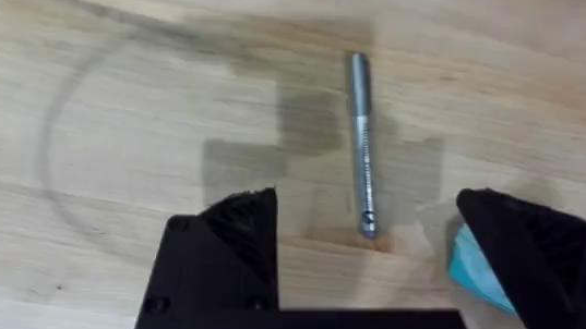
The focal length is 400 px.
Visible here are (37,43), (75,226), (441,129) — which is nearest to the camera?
(37,43)

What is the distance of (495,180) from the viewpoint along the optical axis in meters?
0.33

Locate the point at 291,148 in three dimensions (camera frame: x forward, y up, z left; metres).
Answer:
(0.302, 0.012, 0.001)

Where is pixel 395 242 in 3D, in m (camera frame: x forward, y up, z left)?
(0.326, -0.064, -0.083)

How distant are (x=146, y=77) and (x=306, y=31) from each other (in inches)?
4.70

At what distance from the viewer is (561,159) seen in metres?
0.33

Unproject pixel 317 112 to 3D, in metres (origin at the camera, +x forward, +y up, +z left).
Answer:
(0.301, 0.039, -0.018)

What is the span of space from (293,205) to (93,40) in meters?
0.19

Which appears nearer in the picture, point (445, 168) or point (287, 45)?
point (287, 45)

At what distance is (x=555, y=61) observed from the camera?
31.9cm

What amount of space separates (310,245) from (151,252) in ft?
0.41

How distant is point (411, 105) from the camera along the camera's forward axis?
309 mm

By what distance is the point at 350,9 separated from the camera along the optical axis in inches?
11.51

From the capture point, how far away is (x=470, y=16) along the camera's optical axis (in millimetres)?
305

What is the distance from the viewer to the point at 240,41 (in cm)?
28.6

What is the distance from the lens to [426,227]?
327 millimetres

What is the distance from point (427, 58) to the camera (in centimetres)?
30.5

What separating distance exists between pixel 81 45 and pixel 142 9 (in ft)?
0.16

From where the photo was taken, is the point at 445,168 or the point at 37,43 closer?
the point at 37,43

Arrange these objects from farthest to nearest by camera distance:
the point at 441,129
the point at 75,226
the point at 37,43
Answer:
the point at 441,129 > the point at 75,226 > the point at 37,43

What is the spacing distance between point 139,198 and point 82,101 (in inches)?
3.14

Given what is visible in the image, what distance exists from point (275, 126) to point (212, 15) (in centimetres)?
9.0
